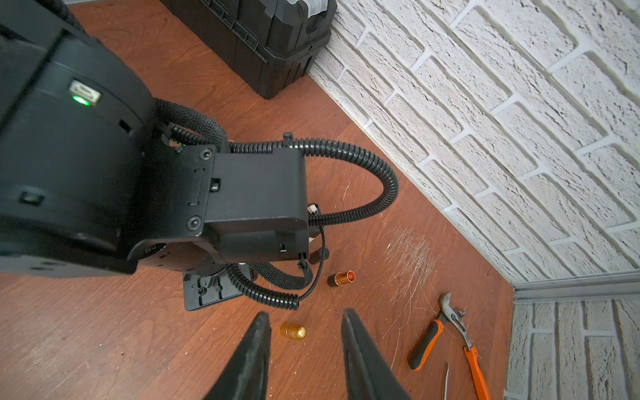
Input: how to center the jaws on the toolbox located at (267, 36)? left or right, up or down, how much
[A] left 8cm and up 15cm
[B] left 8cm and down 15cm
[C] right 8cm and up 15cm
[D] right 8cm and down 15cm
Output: A
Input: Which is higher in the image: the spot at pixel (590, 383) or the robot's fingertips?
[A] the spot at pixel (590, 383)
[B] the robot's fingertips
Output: B
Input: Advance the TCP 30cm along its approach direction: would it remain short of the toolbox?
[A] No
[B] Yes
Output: B
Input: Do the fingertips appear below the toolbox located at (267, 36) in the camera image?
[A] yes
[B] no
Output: A
